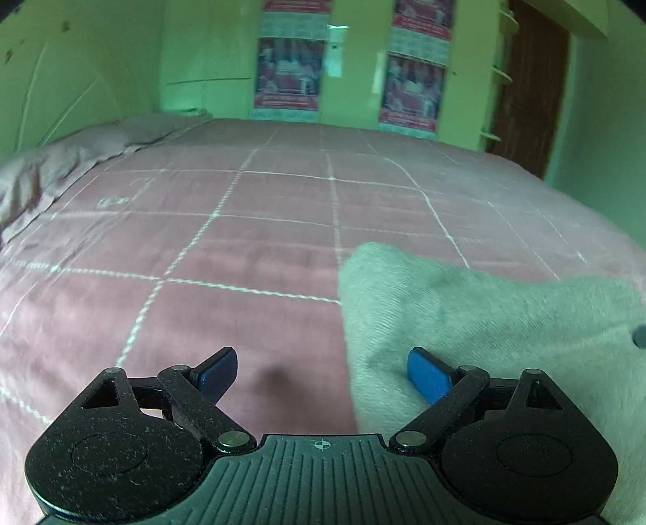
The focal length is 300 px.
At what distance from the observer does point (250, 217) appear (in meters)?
0.359

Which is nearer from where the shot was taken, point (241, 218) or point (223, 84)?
point (241, 218)

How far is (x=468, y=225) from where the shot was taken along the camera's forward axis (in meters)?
0.416

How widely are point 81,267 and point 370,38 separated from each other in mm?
1882

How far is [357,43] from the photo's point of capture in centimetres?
137.8

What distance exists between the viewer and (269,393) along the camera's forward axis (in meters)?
0.169

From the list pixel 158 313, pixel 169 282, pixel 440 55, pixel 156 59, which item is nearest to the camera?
pixel 158 313

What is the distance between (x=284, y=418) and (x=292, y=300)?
0.103 meters

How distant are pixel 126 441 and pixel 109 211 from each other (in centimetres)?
42.4

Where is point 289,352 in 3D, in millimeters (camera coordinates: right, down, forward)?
(-22, 47, 197)

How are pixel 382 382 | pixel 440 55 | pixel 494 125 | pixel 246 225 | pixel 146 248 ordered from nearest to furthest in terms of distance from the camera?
pixel 382 382 → pixel 146 248 → pixel 246 225 → pixel 440 55 → pixel 494 125

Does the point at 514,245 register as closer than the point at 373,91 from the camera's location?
Yes

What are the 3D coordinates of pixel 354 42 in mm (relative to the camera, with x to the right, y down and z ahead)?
(188, -1406, 1373)

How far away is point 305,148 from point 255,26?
4.481 feet

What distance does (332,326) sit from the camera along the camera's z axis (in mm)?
222

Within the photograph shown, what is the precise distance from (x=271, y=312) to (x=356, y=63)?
5.961 feet

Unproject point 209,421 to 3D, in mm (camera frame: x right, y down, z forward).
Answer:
(-29, 35, 68)

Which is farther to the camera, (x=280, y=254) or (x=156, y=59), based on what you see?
(x=156, y=59)

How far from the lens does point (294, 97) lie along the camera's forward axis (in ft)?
5.132

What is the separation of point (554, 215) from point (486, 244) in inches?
16.35

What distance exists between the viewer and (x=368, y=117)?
1.661 meters

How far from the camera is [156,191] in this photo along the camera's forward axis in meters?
0.408

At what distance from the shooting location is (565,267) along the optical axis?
0.356m
